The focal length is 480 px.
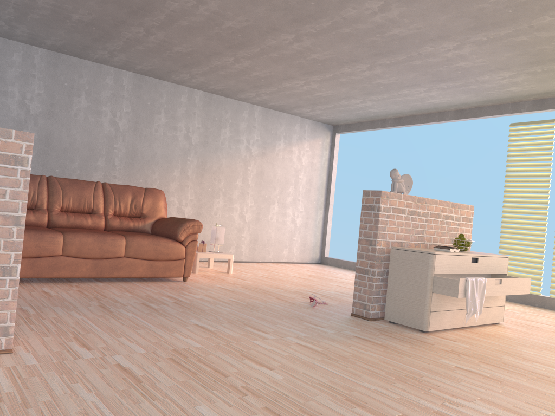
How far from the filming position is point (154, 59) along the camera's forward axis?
18.6 feet

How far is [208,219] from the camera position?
7089 mm

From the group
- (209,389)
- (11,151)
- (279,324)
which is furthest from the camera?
(279,324)

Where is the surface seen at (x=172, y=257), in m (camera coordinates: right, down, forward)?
(-1.06, 0.50, 4.84)

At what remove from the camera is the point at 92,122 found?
6.01 metres

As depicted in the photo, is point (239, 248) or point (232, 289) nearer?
point (232, 289)

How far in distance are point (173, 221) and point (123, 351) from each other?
2.77 metres

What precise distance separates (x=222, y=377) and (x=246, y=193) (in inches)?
211

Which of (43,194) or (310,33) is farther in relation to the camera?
(43,194)

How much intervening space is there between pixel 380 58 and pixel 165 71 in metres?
2.76

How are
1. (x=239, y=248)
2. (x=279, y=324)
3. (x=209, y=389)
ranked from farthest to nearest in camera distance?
1. (x=239, y=248)
2. (x=279, y=324)
3. (x=209, y=389)

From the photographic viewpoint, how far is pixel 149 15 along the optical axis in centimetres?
436

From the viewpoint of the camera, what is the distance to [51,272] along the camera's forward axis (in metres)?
4.17

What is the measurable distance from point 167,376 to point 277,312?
1.74 metres

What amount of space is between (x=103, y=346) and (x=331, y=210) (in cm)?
631

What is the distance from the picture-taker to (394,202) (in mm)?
3993

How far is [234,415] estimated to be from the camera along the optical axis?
1.83 meters

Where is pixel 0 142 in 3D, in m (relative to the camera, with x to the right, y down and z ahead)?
(-1.28, -0.30, 2.22)

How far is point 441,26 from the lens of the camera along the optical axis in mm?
4000

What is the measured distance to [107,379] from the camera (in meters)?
2.06

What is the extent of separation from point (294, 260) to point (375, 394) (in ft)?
19.5

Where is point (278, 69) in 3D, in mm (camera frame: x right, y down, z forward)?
(16, -1609, 5585)

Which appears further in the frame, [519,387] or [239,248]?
[239,248]
